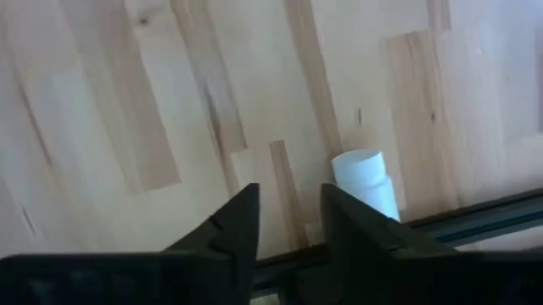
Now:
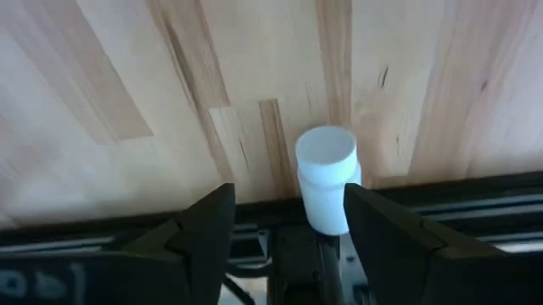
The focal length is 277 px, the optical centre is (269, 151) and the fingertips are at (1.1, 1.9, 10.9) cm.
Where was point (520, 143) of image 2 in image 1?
[488, 168]
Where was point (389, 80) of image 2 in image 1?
[363, 119]
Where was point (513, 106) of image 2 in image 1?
[463, 132]
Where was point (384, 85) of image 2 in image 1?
[361, 124]
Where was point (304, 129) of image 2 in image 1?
[307, 169]
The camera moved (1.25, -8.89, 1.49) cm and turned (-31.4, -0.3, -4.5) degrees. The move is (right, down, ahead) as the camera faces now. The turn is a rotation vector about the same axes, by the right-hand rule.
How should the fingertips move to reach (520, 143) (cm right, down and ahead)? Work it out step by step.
In image 1: (488, 168)
Lens distortion: small
With the camera's turn undone = (488, 168) rotated by (31.4, 0.3, 4.5) degrees = (519, 25)
Parallax in y = 25 - 143 = -118 px
Pixels from centre = 25 - 151 = -126 px
Depth = (focal length · move down - pixels from centre · move ahead) / parallax = (277 · (-8.89) - (-126) · 1.49) / (-118) = (-2462.53 - (-187.74)) / (-118) = -2274.79 / (-118) = 19.3 cm
Right of the camera ≈ 17.7 cm
Down from the camera ≈ -0.5 cm
From the fingertips = (right, down, depth) - fingertips = (17.7, -0.5, 19.3) - (1.1, 1.9, 10.9) = (16.6, -2.4, 8.4) cm
If I closed now, would that point be between the fingertips? no
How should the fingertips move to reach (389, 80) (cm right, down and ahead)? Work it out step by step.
In image 1: (363, 119)
Lens distortion: small
With the camera's turn undone = (363, 119) rotated by (31.4, 0.3, 4.5) degrees = (398, -55)
Parallax in y = -55 - 80 = -135 px
Pixels from centre = -55 - 151 = -206 px
Depth = (focal length · move down - pixels from centre · move ahead) / parallax = (277 · (-8.89) - (-206) · 1.49) / (-135) = (-2462.53 - (-306.94)) / (-135) = -2155.59 / (-135) = 16.0 cm
Right of the camera = (x - centre x) · depth / focal length = (389 - 269) · 16.0 / 277 = 6.9 cm
Down from the camera = (y - centre y) · depth / focal length = (80 - 151) · 16.0 / 277 = -4.1 cm
From the fingertips = (right, down, depth) - fingertips = (6.9, -4.1, 16.0) - (1.1, 1.9, 10.9) = (5.8, -6.0, 5.1) cm
If I closed now, would that point be between the fingertips? no
